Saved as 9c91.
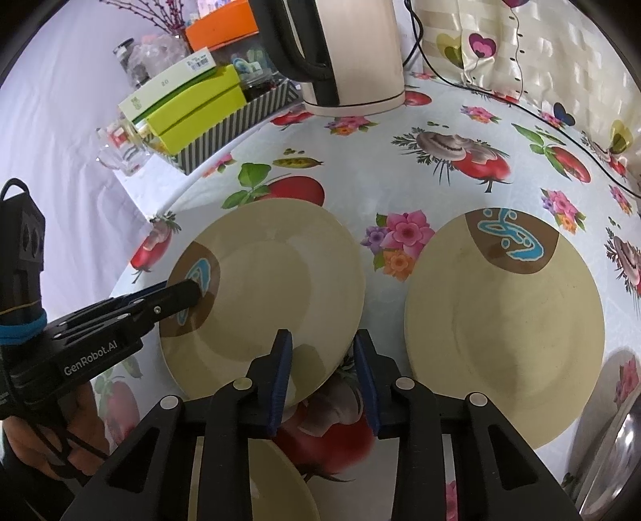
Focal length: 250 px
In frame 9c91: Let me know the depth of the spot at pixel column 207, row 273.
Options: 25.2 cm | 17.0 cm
17.0 cm
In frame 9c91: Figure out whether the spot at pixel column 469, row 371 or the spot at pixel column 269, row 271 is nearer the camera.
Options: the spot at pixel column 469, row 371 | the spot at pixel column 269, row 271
the spot at pixel column 469, row 371
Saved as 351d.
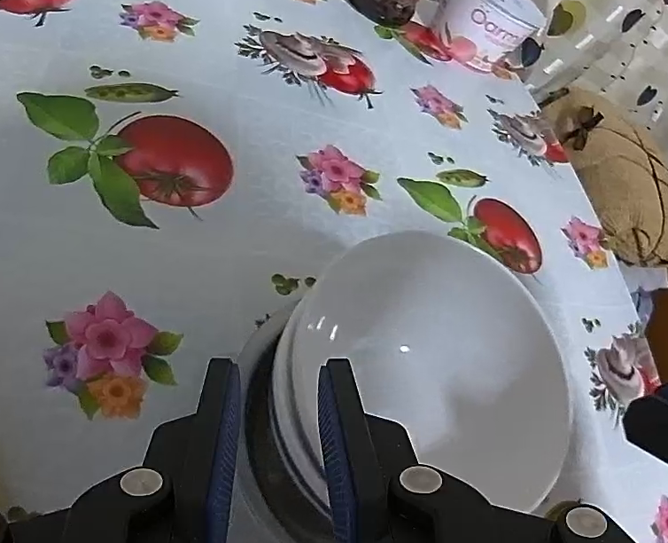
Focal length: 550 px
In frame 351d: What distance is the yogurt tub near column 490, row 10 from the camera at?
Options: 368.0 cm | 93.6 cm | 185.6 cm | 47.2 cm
47.2 cm
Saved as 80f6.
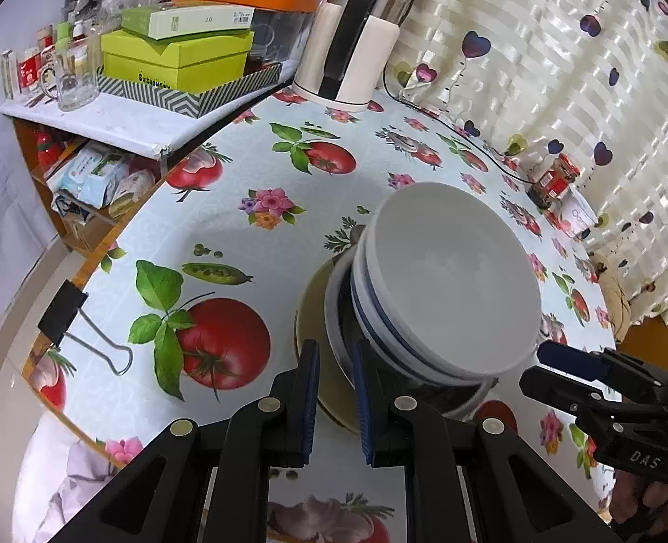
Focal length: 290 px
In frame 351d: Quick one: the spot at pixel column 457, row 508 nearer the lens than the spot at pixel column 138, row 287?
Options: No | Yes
Yes
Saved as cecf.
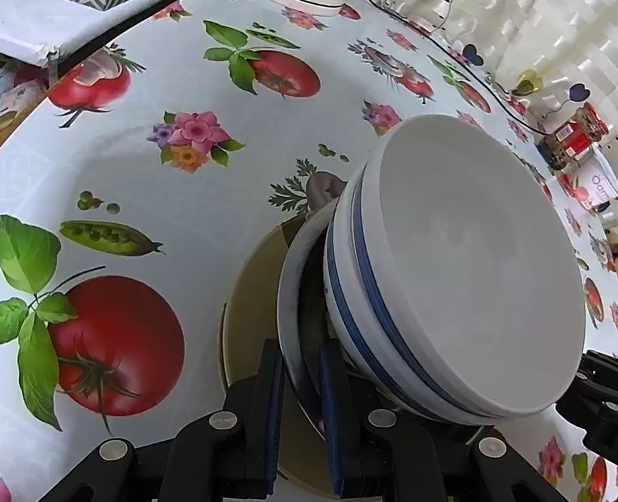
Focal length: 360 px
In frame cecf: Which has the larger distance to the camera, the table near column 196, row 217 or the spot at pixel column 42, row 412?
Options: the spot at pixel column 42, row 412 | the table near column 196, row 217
the table near column 196, row 217
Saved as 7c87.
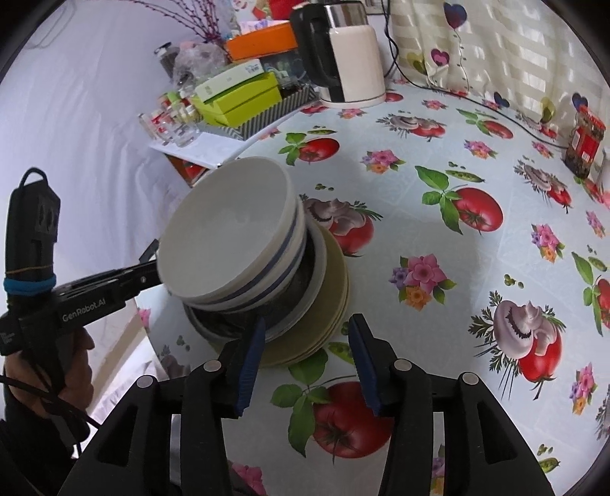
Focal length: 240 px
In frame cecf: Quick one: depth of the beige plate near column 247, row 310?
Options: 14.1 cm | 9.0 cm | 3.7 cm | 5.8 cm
14.1 cm
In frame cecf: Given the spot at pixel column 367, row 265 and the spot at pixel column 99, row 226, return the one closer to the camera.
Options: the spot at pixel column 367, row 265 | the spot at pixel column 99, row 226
the spot at pixel column 367, row 265
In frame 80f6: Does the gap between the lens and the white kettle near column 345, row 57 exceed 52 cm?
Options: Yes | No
No
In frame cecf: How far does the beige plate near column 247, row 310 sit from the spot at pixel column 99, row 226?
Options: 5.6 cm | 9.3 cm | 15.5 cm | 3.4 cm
9.3 cm
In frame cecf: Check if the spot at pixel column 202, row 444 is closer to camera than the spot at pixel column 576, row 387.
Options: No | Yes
Yes
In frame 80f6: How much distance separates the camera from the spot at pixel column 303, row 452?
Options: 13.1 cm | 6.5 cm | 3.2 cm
6.5 cm
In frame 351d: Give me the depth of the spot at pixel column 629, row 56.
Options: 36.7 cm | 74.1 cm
74.1 cm
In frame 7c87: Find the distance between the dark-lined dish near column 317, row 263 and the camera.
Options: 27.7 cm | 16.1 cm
16.1 cm
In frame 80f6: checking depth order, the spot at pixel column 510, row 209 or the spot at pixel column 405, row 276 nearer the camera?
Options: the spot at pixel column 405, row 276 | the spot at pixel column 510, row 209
the spot at pixel column 405, row 276
